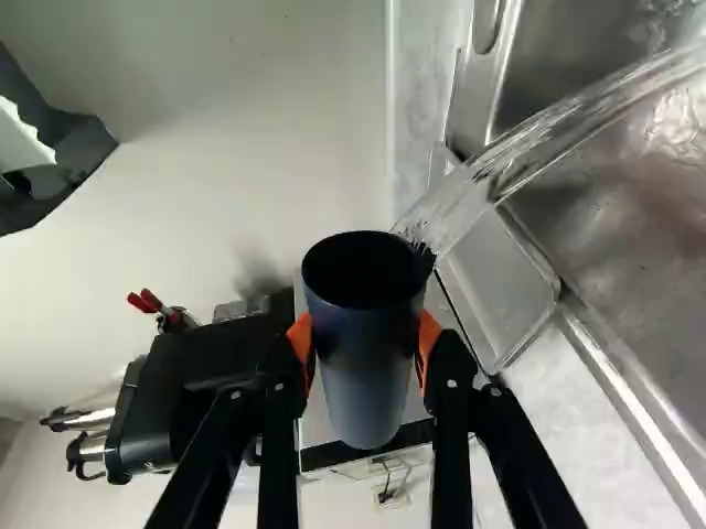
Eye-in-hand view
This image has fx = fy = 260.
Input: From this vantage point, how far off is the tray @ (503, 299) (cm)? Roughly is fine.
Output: 36 centimetres
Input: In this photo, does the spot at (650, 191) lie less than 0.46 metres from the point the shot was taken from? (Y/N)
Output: Y
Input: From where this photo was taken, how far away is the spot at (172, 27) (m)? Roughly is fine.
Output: 0.32 metres
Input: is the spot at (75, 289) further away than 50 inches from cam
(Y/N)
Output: N
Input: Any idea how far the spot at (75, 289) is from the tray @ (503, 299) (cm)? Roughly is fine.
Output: 90 centimetres
